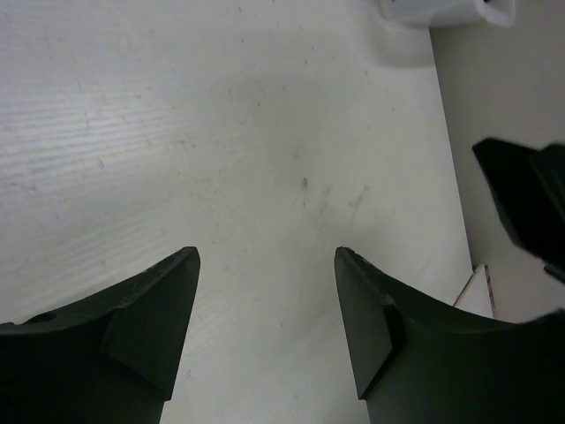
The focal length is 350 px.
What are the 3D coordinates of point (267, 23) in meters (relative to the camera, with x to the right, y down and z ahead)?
(-0.006, -0.154, 0.271)

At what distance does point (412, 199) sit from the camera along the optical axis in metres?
0.447

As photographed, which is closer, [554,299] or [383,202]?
[383,202]

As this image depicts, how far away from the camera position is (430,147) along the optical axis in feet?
1.633

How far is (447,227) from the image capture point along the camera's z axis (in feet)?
1.751

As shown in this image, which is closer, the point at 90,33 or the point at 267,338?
the point at 90,33

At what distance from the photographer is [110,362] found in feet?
0.244

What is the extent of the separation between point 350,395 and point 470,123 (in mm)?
487

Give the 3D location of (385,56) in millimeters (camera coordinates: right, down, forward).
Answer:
(132, -194, 411)

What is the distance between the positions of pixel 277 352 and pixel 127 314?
0.201 meters

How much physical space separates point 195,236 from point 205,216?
0.014 metres

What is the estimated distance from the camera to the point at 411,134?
0.456 metres

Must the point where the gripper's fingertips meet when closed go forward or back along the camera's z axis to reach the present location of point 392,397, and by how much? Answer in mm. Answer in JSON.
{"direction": "back", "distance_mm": 71}

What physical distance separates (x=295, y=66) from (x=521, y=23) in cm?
42.6

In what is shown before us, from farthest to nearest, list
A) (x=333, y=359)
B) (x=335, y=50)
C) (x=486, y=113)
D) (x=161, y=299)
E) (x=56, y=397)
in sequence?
(x=486, y=113)
(x=335, y=50)
(x=333, y=359)
(x=161, y=299)
(x=56, y=397)

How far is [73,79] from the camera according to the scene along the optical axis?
0.171 meters

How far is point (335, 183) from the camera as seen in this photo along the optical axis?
32.5 centimetres

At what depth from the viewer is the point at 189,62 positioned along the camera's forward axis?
0.219 m

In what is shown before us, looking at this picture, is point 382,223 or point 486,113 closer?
point 382,223

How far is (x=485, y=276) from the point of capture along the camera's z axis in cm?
64.0

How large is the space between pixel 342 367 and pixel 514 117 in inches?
19.00

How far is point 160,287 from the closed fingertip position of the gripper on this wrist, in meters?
0.055

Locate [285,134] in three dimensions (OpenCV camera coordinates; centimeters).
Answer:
(0.8, -6.7, 28.0)

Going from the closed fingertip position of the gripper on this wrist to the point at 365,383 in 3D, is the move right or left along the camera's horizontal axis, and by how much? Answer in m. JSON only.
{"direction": "right", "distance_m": 0.031}

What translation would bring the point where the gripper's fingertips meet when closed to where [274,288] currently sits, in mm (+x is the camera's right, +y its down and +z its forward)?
(3, 38, 114)

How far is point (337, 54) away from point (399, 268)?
0.249 m

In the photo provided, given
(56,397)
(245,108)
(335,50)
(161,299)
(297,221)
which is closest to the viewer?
(56,397)
